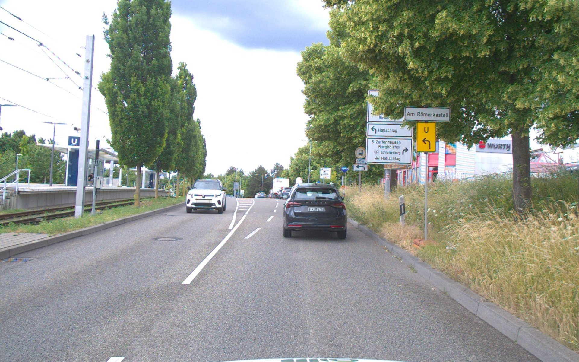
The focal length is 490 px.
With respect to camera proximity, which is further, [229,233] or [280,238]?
[229,233]

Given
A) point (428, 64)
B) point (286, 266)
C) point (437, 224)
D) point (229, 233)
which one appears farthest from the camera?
point (229, 233)

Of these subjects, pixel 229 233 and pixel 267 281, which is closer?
pixel 267 281

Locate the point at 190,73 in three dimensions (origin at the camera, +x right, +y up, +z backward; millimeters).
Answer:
(-8891, 8565, -41866)

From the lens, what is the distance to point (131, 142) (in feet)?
81.4

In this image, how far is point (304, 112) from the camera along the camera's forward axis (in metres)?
27.4

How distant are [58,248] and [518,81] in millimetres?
10300

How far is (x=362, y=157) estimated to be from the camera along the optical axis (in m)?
25.4

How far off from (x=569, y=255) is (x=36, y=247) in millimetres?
9746

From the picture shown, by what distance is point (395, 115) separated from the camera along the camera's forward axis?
1329cm

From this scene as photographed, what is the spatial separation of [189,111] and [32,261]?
33.7 m

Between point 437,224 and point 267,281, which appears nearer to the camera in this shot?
point 267,281

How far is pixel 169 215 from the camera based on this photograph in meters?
21.6

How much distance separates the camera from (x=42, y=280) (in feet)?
24.0

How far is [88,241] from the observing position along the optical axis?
466 inches

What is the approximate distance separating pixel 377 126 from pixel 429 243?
12.6 meters

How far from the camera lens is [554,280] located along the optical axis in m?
4.90

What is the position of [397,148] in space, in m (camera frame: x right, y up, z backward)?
(4.52, 1.25, -21.40)

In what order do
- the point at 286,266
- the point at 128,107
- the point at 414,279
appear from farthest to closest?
the point at 128,107, the point at 286,266, the point at 414,279

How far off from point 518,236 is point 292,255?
16.8ft

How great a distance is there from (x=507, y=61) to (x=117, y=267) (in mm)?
9149

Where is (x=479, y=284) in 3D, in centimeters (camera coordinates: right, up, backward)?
(242, -132, -635)

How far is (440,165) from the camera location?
57114mm
